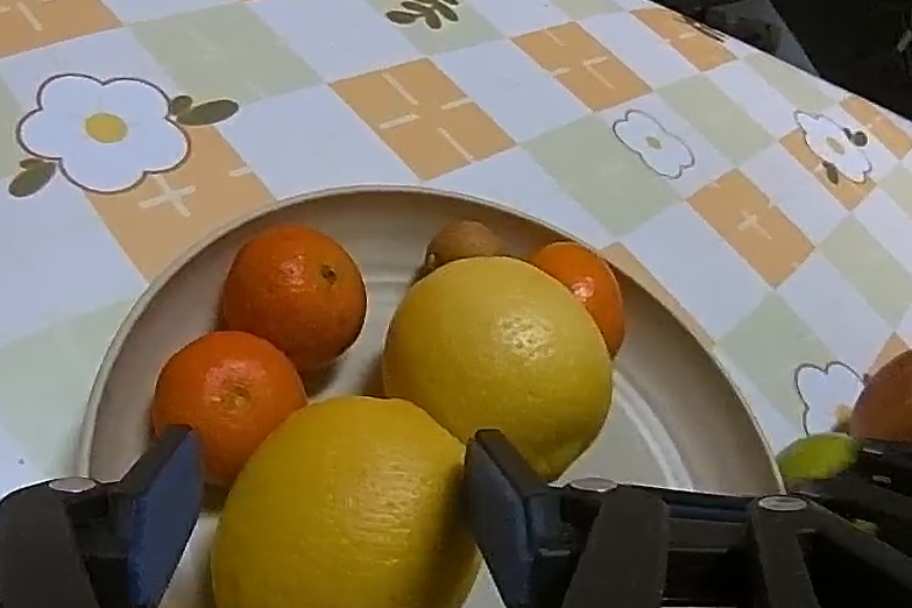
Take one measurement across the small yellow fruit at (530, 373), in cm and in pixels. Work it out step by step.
Real span ≈ 5.8 cm
Opposite edges: (405, 294), (603, 419)
Apparent span = √((603 − 405)² + (419 − 294)²) = 234 px
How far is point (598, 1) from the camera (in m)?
0.449
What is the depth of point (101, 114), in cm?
28.5
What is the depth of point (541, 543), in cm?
10.5
